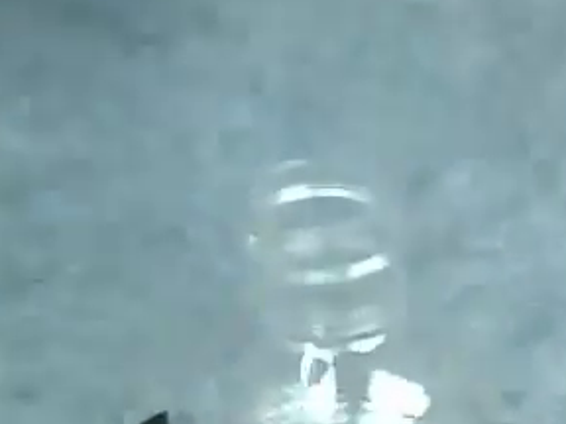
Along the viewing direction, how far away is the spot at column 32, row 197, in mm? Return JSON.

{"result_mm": 216}

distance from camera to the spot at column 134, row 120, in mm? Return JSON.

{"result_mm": 212}

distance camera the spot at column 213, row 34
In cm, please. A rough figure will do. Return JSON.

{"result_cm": 21}

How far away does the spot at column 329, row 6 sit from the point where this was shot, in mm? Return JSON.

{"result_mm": 207}

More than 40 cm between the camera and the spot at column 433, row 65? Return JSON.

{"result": false}

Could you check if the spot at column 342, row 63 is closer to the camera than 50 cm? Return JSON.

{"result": true}

